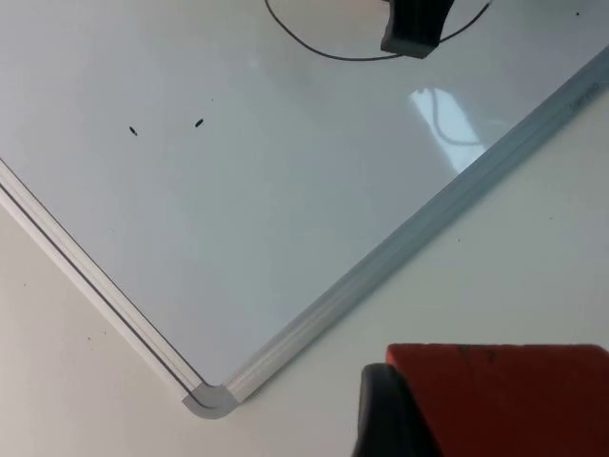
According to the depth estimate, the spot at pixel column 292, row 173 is 35 cm from the camera.
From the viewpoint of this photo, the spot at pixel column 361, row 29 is 34 cm away.
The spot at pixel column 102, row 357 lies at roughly 35 cm from the camera.
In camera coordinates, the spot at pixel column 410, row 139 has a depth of 35 cm.
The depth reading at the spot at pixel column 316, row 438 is 36 cm.
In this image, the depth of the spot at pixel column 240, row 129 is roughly 34 cm.
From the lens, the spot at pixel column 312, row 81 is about 34 cm away.
